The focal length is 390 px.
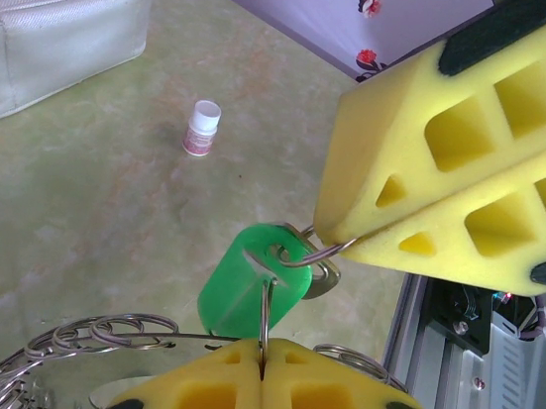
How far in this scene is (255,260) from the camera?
0.375 ft

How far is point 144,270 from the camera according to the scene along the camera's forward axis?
294mm

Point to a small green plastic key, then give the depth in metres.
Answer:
(243, 289), 0.118 metres

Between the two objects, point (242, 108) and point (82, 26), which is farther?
point (242, 108)

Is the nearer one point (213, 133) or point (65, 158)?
point (65, 158)

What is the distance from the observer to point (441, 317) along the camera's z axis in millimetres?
375

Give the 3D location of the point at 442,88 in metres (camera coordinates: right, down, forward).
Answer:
(0.028, -0.019, 0.066)

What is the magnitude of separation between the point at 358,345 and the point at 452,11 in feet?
1.688

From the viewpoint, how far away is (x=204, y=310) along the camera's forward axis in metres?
0.129

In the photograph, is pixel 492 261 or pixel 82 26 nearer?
pixel 492 261

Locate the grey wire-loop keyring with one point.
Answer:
(89, 334)

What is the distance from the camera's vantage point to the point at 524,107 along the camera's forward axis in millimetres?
68

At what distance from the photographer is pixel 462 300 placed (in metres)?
0.390

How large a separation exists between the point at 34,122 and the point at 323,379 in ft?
1.201

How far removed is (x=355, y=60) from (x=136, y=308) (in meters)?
0.573

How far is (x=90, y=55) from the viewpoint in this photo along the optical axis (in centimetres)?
38.1

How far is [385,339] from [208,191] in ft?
0.689

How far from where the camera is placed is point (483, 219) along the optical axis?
0.079m

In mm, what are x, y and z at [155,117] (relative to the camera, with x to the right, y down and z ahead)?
(-124, -92, 406)
